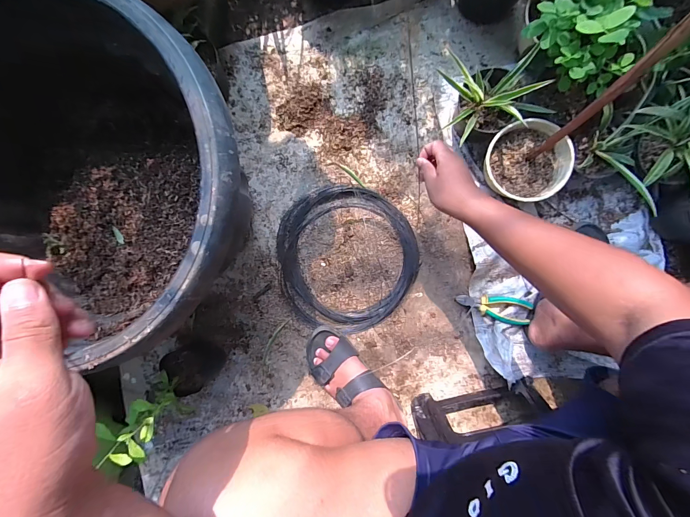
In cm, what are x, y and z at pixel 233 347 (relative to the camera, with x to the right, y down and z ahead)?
(-25.6, 20.5, 75.4)

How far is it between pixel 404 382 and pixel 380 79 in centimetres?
67.5

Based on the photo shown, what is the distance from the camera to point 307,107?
711 mm

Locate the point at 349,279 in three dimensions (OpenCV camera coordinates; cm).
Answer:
(1.0, 4.7, 74.1)

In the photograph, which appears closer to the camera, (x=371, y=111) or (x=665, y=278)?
(x=665, y=278)

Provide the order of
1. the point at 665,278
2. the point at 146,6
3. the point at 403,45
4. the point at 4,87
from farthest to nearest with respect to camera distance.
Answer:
the point at 403,45, the point at 4,87, the point at 146,6, the point at 665,278

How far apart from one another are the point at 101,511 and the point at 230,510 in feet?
0.423

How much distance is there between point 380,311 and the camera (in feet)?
2.430

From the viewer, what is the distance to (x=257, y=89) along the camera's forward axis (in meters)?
0.732

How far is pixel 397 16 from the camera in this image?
708 millimetres

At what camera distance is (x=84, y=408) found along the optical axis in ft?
0.561

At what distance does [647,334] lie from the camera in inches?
11.17

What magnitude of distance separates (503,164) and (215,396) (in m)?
0.800

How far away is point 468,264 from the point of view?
0.725 meters

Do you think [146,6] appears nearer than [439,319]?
Yes

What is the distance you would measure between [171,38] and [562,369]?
3.003 ft

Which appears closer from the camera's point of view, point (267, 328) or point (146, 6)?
point (146, 6)

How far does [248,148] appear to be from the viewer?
0.738 meters

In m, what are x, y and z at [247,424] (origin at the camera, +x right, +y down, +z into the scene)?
(-0.116, 0.198, 0.390)

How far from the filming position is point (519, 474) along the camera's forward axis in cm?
23.8

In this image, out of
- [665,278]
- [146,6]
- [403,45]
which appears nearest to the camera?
[665,278]

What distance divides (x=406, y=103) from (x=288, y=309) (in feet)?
1.727

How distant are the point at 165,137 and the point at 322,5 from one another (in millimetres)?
456
